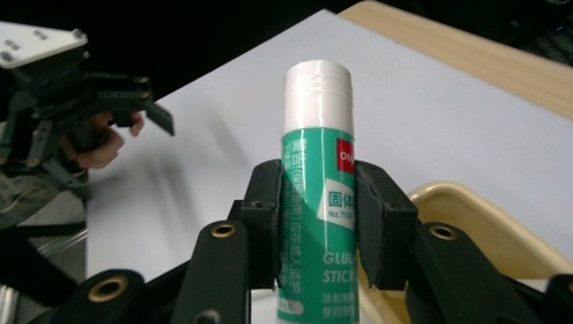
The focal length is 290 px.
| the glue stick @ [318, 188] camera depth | 8.4 centimetres |
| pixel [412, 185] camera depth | 27.9 centimetres |
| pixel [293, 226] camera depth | 8.3 centimetres |
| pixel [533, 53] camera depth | 119.2 centimetres |
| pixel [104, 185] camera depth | 42.3 centimetres |
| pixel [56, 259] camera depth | 132.0 centimetres |
